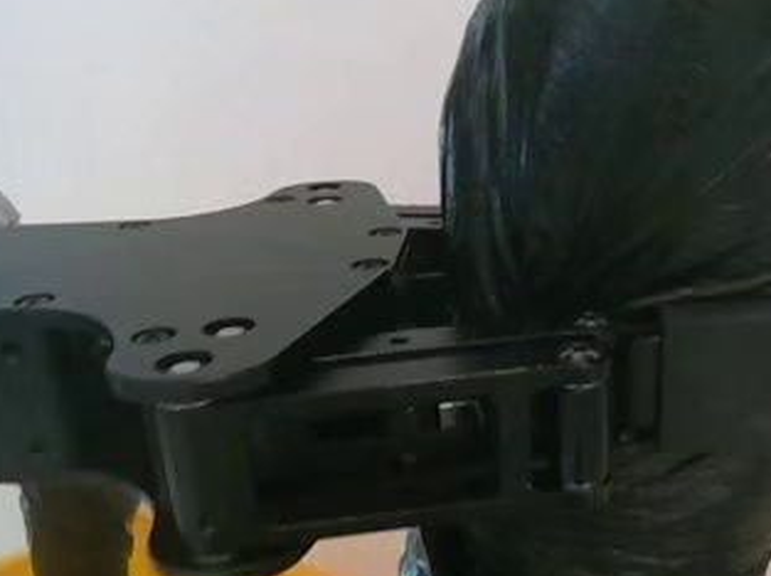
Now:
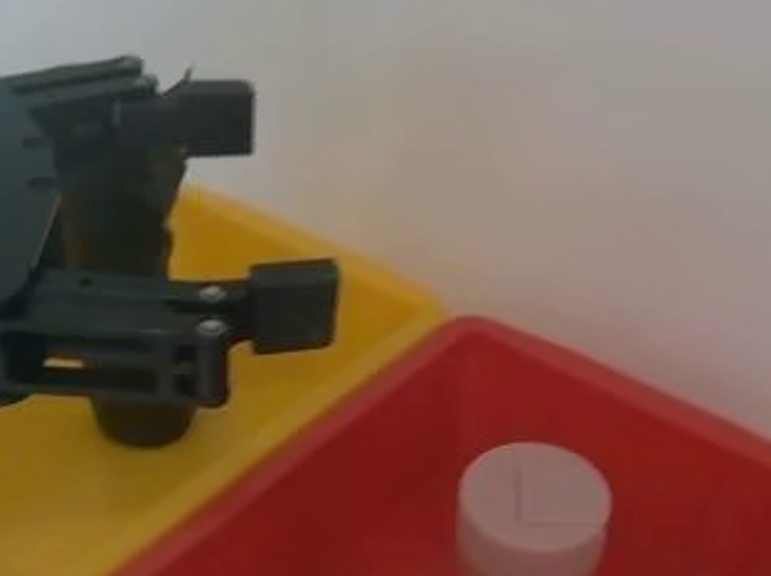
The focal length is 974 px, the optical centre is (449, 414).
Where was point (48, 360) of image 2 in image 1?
moved
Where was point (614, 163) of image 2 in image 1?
hidden
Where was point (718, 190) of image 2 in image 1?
hidden
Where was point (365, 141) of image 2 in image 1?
hidden
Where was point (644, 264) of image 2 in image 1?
hidden
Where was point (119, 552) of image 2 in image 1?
out of view
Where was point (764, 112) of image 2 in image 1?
hidden
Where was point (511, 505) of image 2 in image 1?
out of view
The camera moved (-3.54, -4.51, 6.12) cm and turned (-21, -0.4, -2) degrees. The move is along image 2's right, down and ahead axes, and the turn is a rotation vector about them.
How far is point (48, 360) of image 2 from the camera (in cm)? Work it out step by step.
Same point in image 1: it moved, so can't triangulate
Depth by eye ~ 19.6 cm
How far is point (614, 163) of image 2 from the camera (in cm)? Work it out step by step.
Same point in image 1: hidden, so can't triangulate
Depth by eye ~ 37.9 cm
